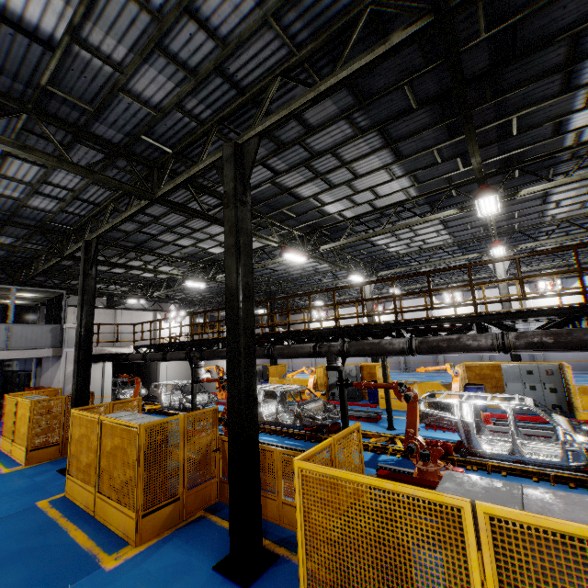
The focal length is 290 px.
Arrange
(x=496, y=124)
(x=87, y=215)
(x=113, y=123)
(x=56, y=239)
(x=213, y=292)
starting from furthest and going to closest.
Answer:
(x=213, y=292), (x=56, y=239), (x=87, y=215), (x=496, y=124), (x=113, y=123)

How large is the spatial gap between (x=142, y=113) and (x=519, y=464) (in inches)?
508

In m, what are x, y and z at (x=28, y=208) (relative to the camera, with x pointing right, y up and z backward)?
(-9.61, 3.12, -10.66)

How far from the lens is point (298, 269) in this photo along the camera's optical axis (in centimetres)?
2181

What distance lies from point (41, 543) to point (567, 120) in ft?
52.2

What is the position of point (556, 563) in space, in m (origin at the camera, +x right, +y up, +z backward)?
(2.09, -2.15, -2.34)

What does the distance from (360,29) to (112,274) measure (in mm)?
20779

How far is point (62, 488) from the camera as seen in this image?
27.9ft

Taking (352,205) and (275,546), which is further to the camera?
(352,205)

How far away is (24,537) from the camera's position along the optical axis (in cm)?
627

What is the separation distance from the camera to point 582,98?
23.4 feet

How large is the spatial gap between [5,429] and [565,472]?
20.0 metres

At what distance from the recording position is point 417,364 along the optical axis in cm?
3216

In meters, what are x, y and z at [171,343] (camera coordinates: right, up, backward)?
(-6.46, -2.59, -15.49)

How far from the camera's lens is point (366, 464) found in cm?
894

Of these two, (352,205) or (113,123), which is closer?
(113,123)

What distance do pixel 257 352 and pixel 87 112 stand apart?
834 cm

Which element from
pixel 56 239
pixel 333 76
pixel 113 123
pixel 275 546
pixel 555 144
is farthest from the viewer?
pixel 56 239

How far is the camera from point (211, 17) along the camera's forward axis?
194 inches

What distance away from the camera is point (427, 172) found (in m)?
9.94

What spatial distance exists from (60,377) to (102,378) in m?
4.73

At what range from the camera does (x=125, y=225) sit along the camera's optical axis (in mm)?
12711

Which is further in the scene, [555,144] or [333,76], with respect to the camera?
[555,144]
